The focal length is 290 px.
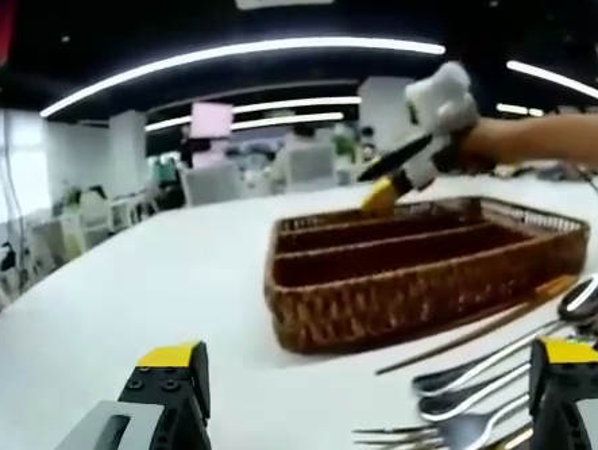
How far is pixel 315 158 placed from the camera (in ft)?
7.229

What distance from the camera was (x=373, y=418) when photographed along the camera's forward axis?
0.121 m

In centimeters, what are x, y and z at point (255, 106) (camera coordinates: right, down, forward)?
(-67.3, -167.8, 383.0)

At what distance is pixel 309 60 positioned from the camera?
3547 mm

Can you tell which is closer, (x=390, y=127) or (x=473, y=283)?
(x=473, y=283)

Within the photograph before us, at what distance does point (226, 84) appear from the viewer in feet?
12.556

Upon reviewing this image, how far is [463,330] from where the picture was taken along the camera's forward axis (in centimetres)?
17.5

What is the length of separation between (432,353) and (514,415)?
0.247 feet

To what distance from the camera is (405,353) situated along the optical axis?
16.9cm

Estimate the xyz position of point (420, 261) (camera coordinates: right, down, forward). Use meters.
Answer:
(0.125, 0.039, 0.276)

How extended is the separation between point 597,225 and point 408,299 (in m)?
0.454

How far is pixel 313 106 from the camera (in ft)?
12.554

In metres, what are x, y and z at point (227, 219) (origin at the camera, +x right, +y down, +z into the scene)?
(-0.190, -0.014, 0.738)

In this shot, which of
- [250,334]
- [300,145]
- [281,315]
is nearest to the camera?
[281,315]

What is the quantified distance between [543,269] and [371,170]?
0.243 meters

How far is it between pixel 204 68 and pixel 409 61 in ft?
9.604

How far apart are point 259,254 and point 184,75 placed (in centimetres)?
433.0

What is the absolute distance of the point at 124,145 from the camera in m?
4.311

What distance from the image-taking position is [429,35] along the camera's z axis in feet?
8.575

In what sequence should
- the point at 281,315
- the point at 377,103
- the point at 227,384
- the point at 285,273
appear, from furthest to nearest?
the point at 377,103 → the point at 285,273 → the point at 281,315 → the point at 227,384

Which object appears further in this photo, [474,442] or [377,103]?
[377,103]

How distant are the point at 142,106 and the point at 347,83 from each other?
133.64 inches

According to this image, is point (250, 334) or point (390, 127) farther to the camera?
point (390, 127)
